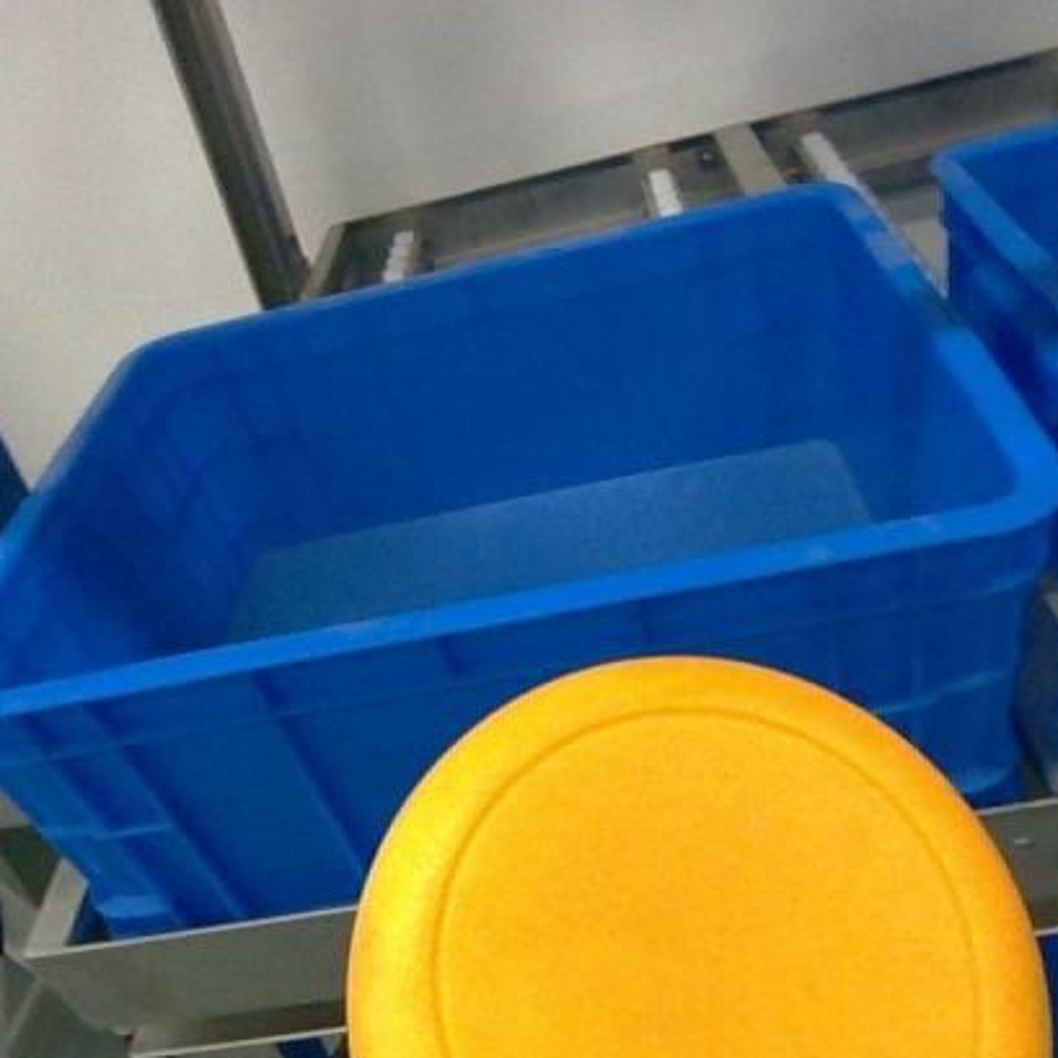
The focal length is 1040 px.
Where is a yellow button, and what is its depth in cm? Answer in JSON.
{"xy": [699, 981], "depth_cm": 6.7}
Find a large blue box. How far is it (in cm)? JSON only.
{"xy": [337, 523], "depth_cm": 69.0}
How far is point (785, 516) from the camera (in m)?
0.603
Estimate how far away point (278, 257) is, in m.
1.049
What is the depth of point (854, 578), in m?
0.329
